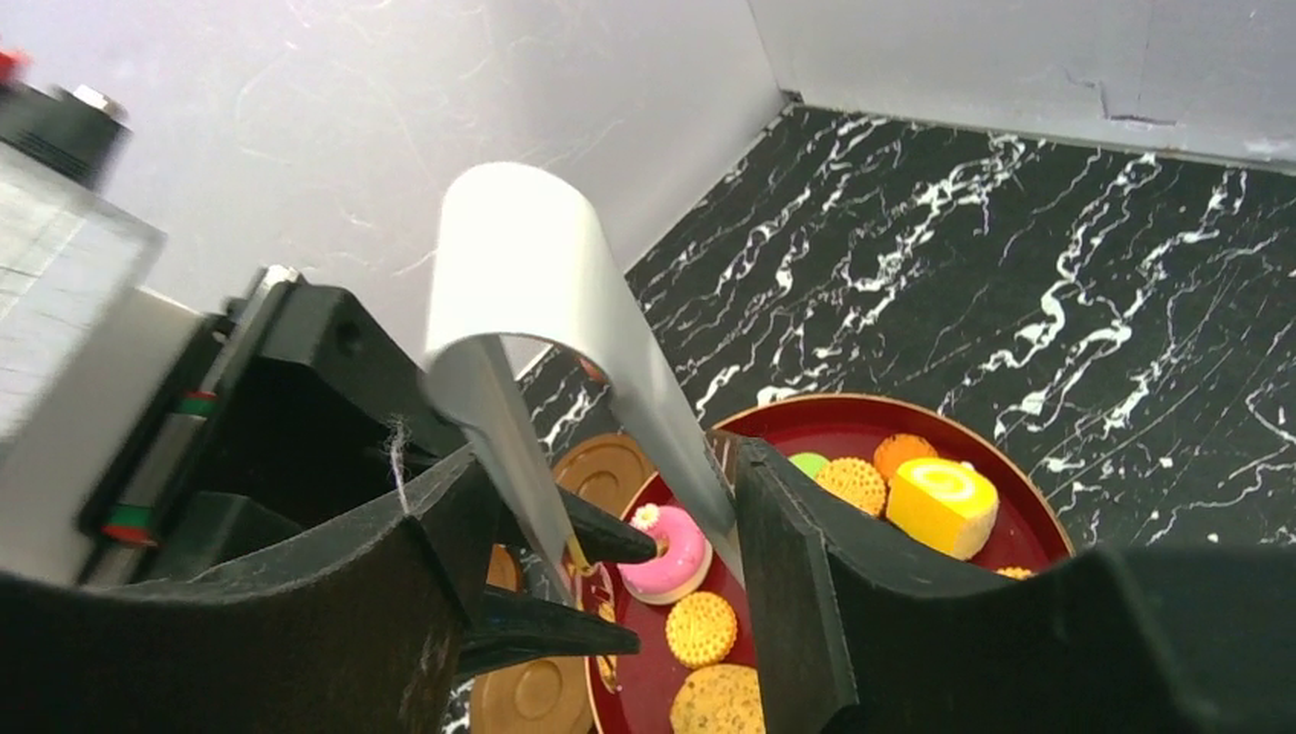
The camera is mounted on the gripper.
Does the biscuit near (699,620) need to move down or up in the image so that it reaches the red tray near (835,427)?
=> up
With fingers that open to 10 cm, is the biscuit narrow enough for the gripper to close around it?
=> yes
